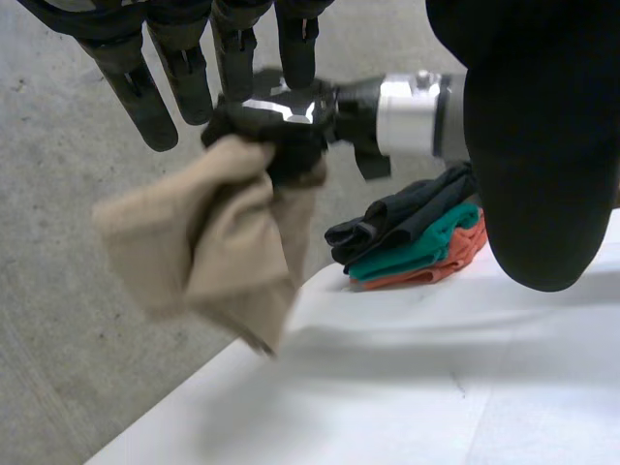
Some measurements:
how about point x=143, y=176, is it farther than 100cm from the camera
no

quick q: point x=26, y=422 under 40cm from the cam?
no

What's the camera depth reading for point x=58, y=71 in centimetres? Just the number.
64.7

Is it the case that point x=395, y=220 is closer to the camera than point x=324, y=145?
no

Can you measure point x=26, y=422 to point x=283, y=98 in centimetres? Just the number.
57.7

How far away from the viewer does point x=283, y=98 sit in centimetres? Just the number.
33.6

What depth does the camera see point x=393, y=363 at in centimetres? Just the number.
46.1

